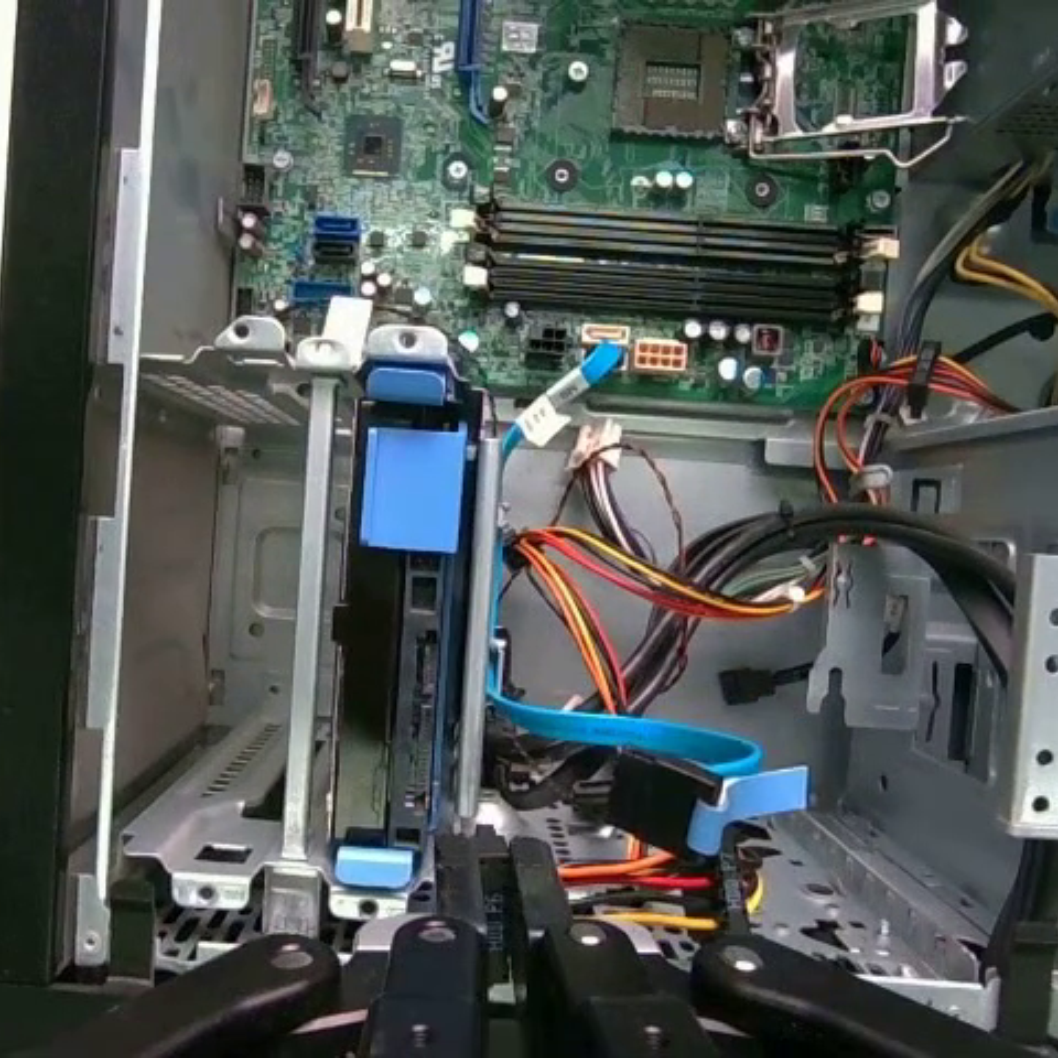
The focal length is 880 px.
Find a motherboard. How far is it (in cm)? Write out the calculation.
Pixel: (525, 175)
Edge pixels: (241, 197), (894, 206)
Size in the image = √((894 - 241)² + (206 - 197)²) = 653 px
Physical size ≈ 24.2 cm
Depth = focal length · physical size / size in the image = 880 · 24.2 / 653 = 32.6 cm
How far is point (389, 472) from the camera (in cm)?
18.9
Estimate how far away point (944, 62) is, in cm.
29.6
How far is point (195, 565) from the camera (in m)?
0.316
